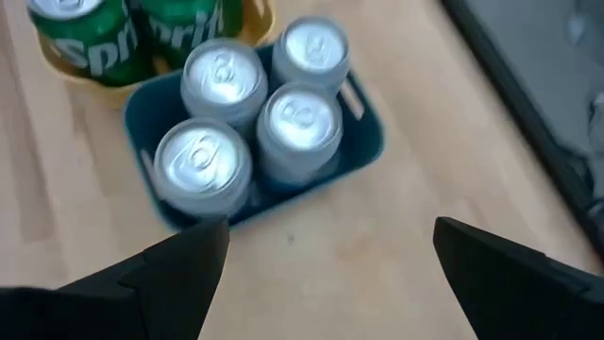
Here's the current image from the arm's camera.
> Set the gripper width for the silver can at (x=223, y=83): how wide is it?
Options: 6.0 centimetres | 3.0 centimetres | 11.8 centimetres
6.0 centimetres
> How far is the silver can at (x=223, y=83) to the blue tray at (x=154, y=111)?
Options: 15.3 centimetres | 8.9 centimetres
8.9 centimetres
